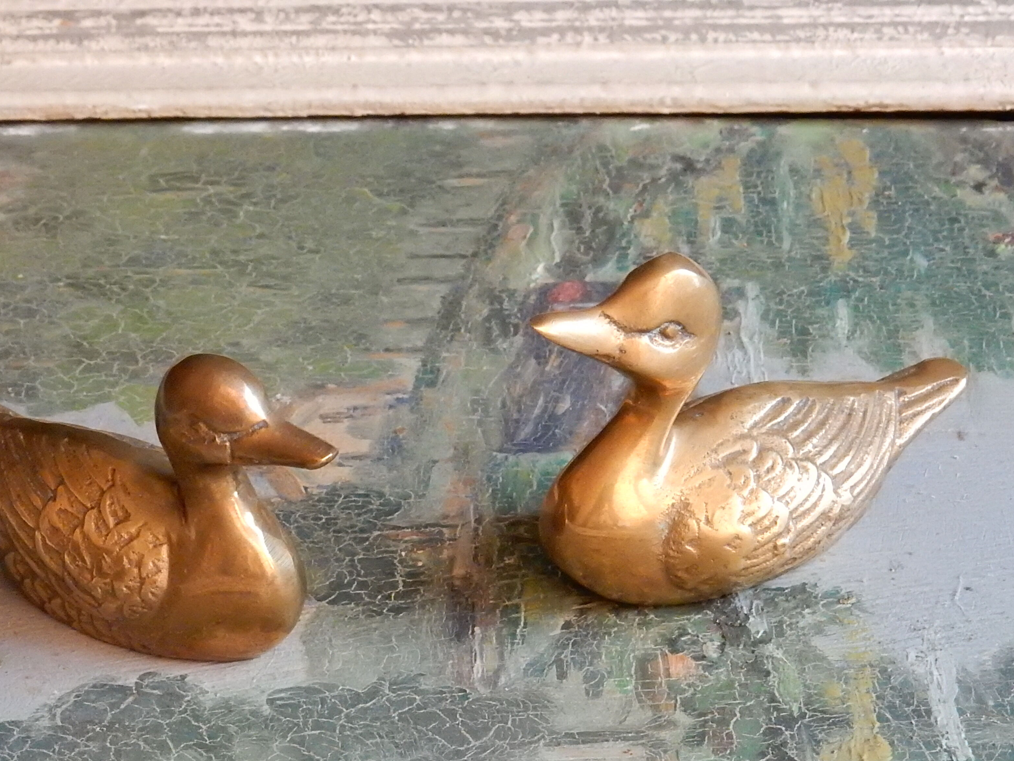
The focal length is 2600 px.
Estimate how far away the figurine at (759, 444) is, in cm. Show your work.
Edge pixels: (543, 543), (965, 369)
Actual size ≈ 8.5 cm
Apparent size = sqrt((965 - 543)^2 + (543 - 369)^2) = 456 px
Distance = focal length * actual size / apparent size = 2600 * 8.5 / 456 = 48.5 cm
